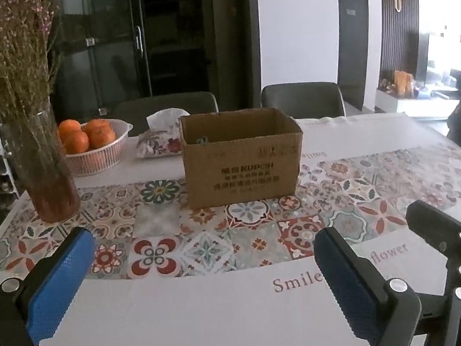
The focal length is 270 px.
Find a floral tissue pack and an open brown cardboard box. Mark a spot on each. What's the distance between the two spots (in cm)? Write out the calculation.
Floral tissue pack: at (159, 141), depth ≈ 74.4 cm
Open brown cardboard box: at (241, 157), depth ≈ 49.5 cm
Offset in the image plane ≈ 19.8 cm
Depth offset = 74.4 - 49.5 = 24.9 cm
Distance = sqrt(offset in the image plane^2 + depth offset^2) = sqrt(19.8^2 + 24.9^2) = 31.8 cm
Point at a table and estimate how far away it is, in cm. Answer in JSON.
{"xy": [207, 336], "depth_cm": 30.3}
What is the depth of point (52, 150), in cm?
49.5
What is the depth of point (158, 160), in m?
0.75
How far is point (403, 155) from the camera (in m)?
0.65
